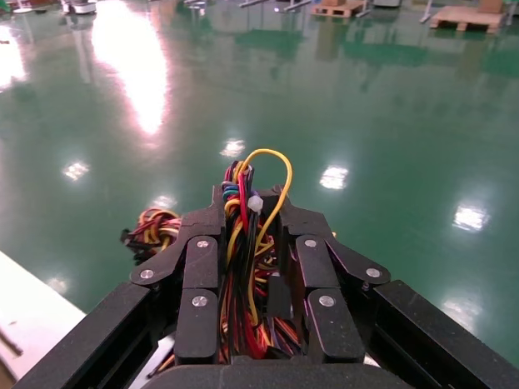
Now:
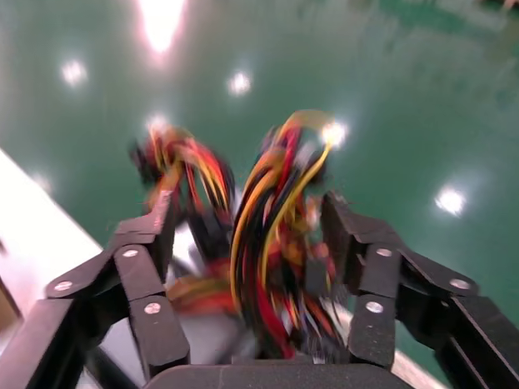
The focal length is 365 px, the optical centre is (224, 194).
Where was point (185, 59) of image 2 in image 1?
[176, 138]
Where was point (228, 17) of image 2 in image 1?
[209, 93]
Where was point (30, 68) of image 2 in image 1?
[34, 175]
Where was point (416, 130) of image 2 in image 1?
[410, 157]
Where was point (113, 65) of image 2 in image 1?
[110, 156]
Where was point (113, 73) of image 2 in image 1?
[111, 164]
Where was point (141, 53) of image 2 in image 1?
[134, 141]
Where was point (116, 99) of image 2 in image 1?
[117, 187]
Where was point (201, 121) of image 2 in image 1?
[200, 191]
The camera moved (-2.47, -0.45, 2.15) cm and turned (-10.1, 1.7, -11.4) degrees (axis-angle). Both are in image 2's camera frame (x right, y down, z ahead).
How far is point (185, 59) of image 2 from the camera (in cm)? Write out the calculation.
Same point in image 1: (176, 138)
Lens distortion: small
Corrected for the turn = (176, 138) rotated by (10.1, -1.7, 11.4) degrees = (182, 60)
Shift in x = 182 - 185 = -3 px, too small to triangulate
Estimated depth ≈ 250.3 cm
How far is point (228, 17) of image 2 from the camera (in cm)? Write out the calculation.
Same point in image 1: (209, 93)
Lens distortion: small
Corrected for the turn = (209, 93) rotated by (10.1, -1.7, 11.4) degrees = (225, 17)
Shift in x = 225 - 228 = -3 px, too small to triangulate
Estimated depth ≈ 308.8 cm
